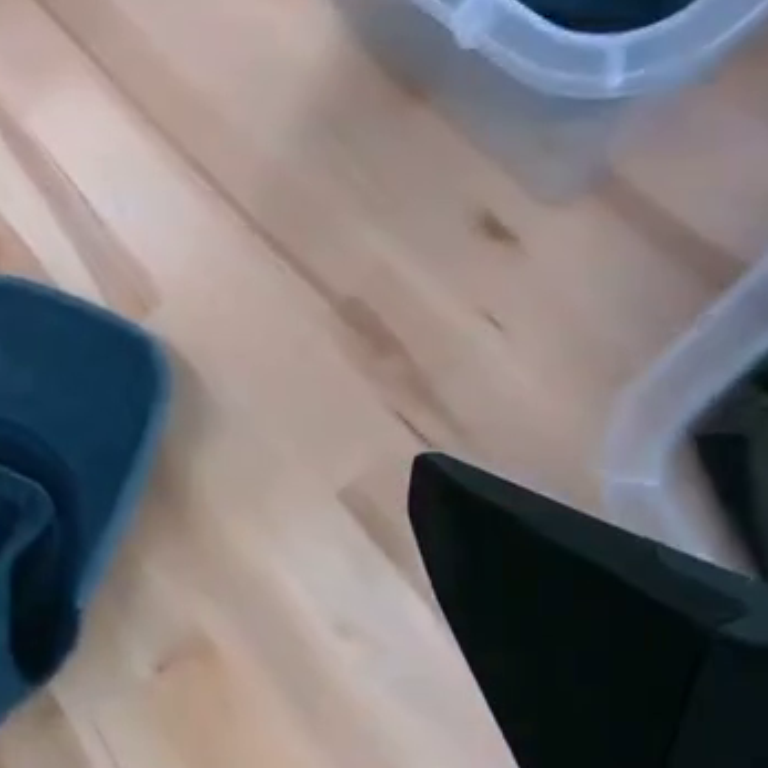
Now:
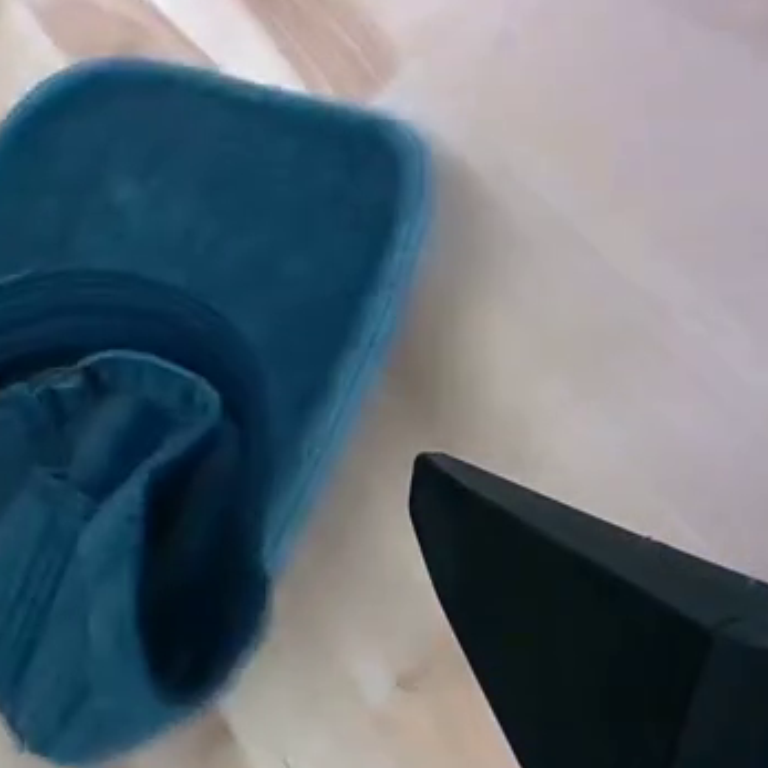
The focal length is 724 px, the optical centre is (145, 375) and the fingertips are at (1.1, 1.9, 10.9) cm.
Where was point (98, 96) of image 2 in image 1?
out of view
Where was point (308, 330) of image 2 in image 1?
[106, 472]
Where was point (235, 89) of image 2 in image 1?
[65, 301]
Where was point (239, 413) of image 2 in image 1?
[66, 518]
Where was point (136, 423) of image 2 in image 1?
out of view
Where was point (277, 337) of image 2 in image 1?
[86, 467]
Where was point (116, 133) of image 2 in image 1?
out of view
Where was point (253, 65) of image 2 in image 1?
[74, 281]
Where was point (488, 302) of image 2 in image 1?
[202, 455]
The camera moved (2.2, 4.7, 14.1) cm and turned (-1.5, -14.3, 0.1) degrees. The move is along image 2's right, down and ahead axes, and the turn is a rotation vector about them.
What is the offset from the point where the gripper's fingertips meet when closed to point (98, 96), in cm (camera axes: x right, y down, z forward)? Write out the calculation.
In image 1: out of view, so can't triangulate
Depth ~ 25.4 cm
Right of the camera = (x - centre x) * depth / focal length = (98 - 145) * 25.4 / 724 = -1.6 cm
Down from the camera = (y - centre y) * depth / focal length = (96 - 375) * 25.4 / 724 = -9.8 cm
Offset = (right, down, depth) - fingertips = (-1.6, -9.8, 25.4) - (1.1, 1.9, 10.9) = (-2.7, -11.7, 14.5) cm
Between the fingers? no
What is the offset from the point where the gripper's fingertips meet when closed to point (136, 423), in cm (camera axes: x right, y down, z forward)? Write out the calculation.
In image 1: out of view, so can't triangulate
Depth ~ 24.7 cm
Right of the camera = (x - centre x) * depth / focal length = (136 - 145) * 24.7 / 724 = -0.3 cm
Down from the camera = (y - centre y) * depth / focal length = (423 - 375) * 24.7 / 724 = 1.6 cm
Offset = (right, down, depth) - fingertips = (-0.3, 1.6, 24.7) - (1.1, 1.9, 10.9) = (-1.4, -0.3, 13.8) cm
Between the fingers? no
